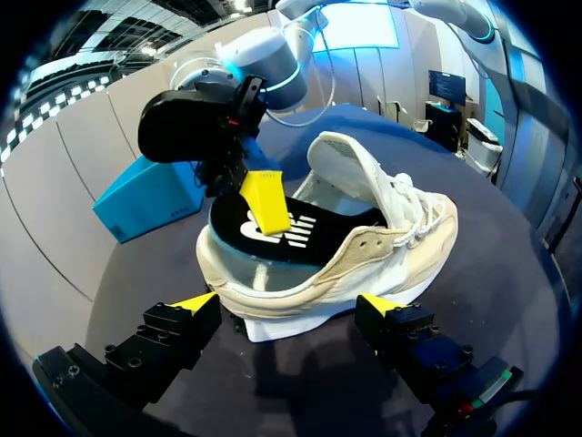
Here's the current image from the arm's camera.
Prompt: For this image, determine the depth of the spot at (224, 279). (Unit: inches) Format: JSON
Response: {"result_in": 4.9}

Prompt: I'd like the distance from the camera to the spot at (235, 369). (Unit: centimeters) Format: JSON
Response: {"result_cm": 15.3}

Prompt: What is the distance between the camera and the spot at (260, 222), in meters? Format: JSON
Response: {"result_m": 0.117}

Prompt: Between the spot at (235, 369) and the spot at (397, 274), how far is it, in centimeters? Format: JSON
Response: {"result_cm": 18.6}

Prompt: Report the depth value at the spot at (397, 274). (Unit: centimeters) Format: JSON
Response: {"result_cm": 14.3}

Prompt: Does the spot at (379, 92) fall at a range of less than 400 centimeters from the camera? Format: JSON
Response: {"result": true}

